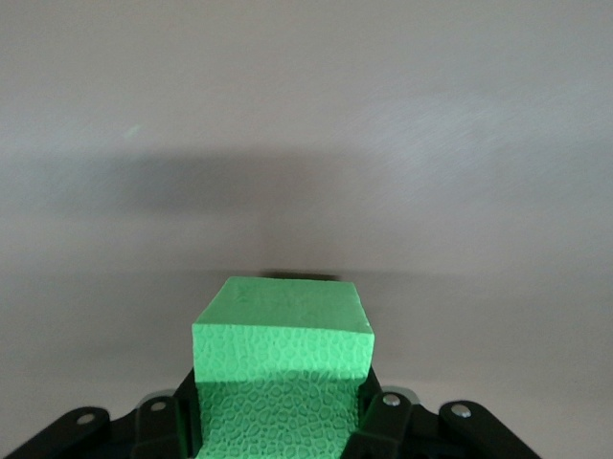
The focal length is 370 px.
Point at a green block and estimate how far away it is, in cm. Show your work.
Position in the image: (283, 344)
Edge pixels: (194, 368), (369, 368)
Apparent size = 369 − 194 = 175 px
Real size ≈ 5.7 cm
Depth = focal length × real size ÷ apparent size = 370 × 5.7 ÷ 175 = 12.1 cm
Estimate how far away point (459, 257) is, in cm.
19.1
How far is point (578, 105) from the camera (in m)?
0.175
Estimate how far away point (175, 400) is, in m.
0.116
